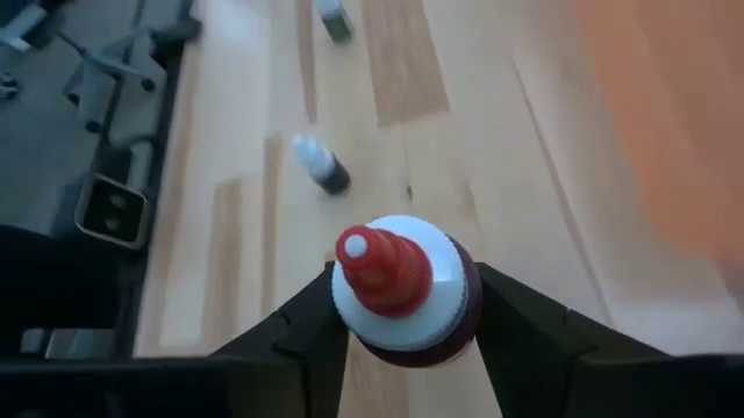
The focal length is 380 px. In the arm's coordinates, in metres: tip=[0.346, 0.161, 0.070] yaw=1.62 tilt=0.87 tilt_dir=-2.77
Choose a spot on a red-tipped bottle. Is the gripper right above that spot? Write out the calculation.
Red-tipped bottle: at (401, 278)
Going straight down, the gripper lands at: (409, 275)
Error right in the image: about 0.007 m (measured in the arm's xy plane; from this camera angle, the point appears left of the landing spot)
Error up in the image: about -0.011 m
Image right, in the arm's axes = (cos(yaw), sin(yaw)) = (cos(1.62), sin(1.62)) = (-0.049, 0.999)
Image up, in the arm's axes = (-sin(yaw), cos(yaw)) = (-0.999, -0.049)
Move = error right * image right + error up * image up = 0.007 * (-0.049, 0.999) + (-0.011) * (-0.999, -0.049) = (0.011, 0.008) m
New position = tip + move = (0.346, 0.161) + (0.011, 0.008) = (0.357, 0.169) m
Distance to move = sqrt(0.011^2 + 0.008^2) = 0.014 m
Lined up (within 0.02 m)? 0.014 < 0.02, so yes
